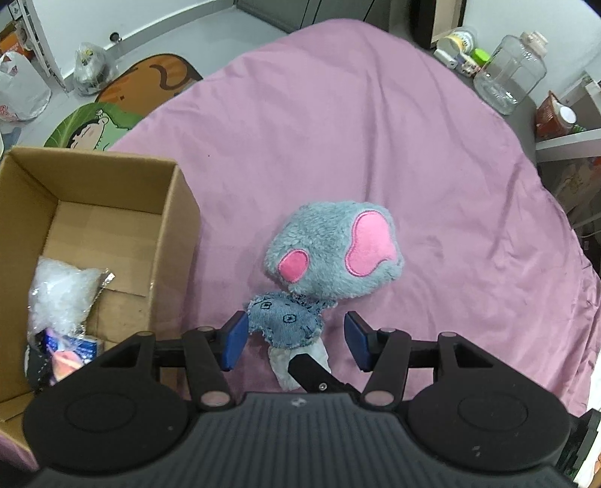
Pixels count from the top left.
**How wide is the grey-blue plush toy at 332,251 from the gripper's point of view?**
6.3 centimeters.

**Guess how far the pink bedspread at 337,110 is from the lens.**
27.8 centimeters.

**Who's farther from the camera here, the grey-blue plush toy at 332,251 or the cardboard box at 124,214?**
The cardboard box.

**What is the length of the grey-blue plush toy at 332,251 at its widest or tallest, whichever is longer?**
9.2 centimeters.

